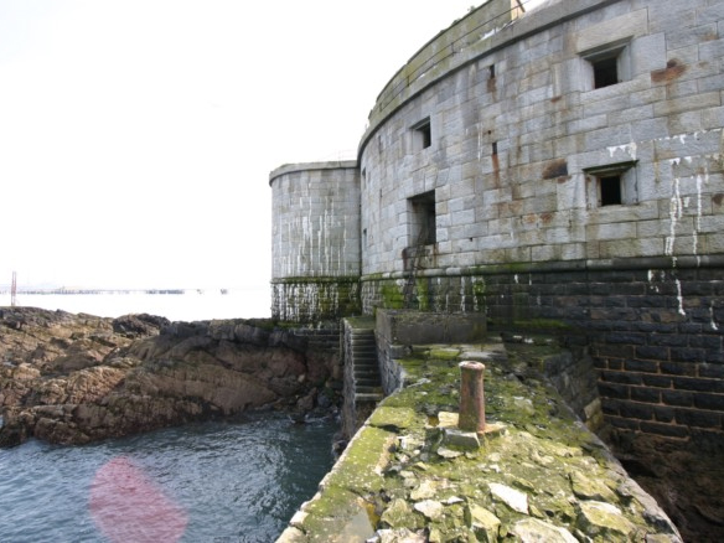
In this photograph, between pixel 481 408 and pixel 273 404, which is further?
pixel 273 404

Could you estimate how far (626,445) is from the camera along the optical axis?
6639mm

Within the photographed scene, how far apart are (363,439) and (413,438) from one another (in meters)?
0.47

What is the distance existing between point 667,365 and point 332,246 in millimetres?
13274

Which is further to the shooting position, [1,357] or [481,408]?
[1,357]

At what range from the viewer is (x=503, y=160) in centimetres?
848

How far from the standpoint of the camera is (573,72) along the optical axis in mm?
7508

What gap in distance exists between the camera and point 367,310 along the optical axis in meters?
14.5

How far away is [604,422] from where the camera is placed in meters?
6.93

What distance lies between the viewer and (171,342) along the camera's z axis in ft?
61.6

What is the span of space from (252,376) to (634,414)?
43.5 feet

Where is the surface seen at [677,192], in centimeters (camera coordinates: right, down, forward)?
(519, -130, 646)

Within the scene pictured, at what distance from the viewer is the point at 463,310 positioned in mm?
9332

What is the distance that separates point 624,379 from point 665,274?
6.38ft

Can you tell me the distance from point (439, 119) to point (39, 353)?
25398 mm

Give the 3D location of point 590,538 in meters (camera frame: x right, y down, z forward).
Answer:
(1.41, 1.64, 2.42)

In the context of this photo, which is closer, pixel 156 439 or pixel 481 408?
pixel 481 408

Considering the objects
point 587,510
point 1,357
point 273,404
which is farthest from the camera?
point 1,357

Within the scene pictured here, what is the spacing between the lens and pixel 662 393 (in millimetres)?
6525

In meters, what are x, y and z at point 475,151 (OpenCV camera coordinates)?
(2.60, -2.74, 9.03)

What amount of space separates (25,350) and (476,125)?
103ft

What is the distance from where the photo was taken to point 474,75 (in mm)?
9001

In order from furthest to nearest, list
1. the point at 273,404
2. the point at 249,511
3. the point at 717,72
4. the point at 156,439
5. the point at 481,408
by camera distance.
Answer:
the point at 273,404 → the point at 156,439 → the point at 249,511 → the point at 717,72 → the point at 481,408
